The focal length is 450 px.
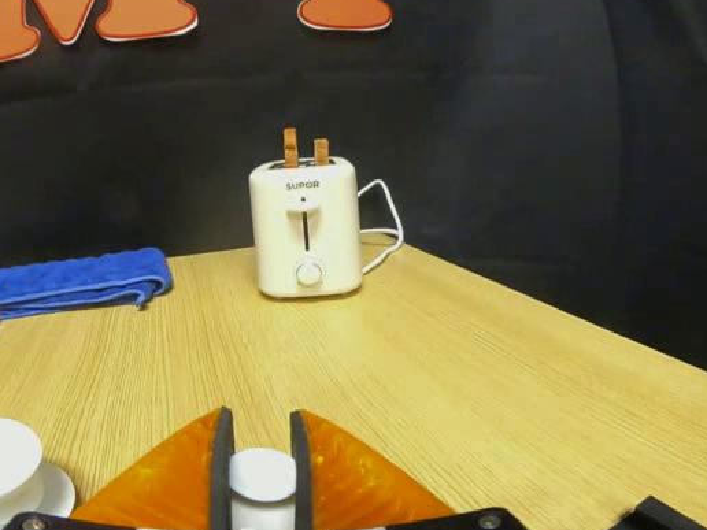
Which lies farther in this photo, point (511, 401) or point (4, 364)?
point (4, 364)

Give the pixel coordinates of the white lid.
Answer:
(262,475)

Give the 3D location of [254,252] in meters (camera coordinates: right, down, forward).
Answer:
(-0.172, -0.023, 0.753)

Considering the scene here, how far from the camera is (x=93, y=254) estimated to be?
67.7 cm

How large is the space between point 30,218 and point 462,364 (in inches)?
28.07

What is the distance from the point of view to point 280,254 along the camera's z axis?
0.523 m

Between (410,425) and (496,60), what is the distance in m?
0.733

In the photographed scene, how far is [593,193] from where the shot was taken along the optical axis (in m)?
0.706

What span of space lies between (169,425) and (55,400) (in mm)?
117

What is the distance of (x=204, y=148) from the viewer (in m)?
0.676

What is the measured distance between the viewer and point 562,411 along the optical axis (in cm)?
28.4

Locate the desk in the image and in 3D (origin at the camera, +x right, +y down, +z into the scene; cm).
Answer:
(472, 403), at (9.3, 11.7, 31.0)

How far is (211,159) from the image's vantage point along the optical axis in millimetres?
688

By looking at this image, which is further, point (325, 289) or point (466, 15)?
point (466, 15)

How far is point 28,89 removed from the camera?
0.524 m

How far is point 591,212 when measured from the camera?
71.9 centimetres

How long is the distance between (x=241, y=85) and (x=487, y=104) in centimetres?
45.3

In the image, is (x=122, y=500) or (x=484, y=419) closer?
(x=122, y=500)

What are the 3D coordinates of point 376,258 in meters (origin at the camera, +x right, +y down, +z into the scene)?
(0.036, -0.011, 0.697)
